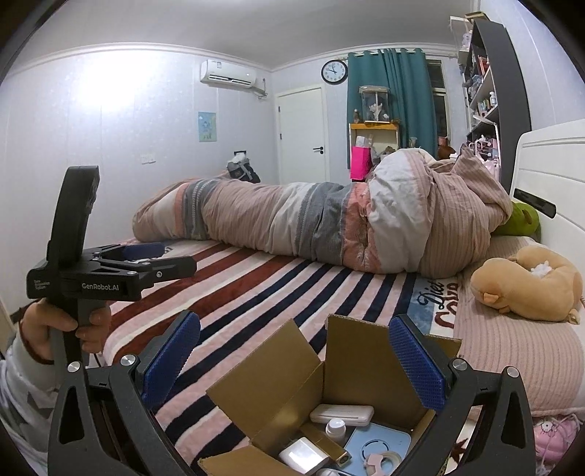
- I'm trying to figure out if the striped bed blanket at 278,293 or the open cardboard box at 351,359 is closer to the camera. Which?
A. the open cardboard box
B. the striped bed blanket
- A
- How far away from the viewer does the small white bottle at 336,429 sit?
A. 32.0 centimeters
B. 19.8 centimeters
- B
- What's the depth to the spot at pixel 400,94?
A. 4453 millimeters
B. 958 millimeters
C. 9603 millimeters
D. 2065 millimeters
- D
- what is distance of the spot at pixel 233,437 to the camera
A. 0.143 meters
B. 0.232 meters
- B
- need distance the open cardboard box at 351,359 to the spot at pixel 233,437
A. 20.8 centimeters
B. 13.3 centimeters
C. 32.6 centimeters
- A
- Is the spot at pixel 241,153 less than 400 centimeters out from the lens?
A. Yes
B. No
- A
